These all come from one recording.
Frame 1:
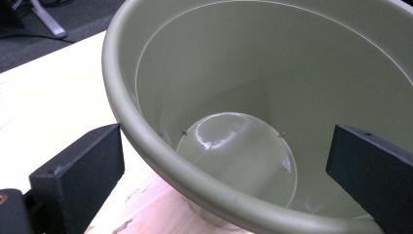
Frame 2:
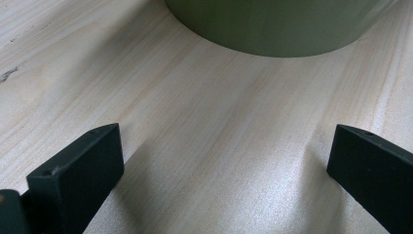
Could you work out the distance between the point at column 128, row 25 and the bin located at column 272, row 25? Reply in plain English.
It's about 0.093 m.
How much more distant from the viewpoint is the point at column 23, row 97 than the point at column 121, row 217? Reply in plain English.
Close to 0.026 m.
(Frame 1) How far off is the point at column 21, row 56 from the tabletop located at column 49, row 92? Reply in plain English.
Roughly 1.424 m in a straight line.
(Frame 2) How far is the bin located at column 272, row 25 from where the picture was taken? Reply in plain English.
0.108 m.
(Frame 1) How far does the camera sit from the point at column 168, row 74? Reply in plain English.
It's 0.182 m away.
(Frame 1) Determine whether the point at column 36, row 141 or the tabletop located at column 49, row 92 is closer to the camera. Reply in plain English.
The point at column 36, row 141 sits closer.
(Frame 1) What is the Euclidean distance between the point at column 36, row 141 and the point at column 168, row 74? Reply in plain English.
0.238 m
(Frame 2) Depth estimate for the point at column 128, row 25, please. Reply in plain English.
Approximately 0.141 m.
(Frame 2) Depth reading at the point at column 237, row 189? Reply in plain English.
About 0.095 m.
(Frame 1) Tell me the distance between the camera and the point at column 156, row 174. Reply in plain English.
It's about 0.273 m away.
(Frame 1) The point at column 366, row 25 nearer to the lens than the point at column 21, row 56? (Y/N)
Y
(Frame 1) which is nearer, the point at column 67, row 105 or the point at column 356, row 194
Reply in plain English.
Going with the point at column 356, row 194.
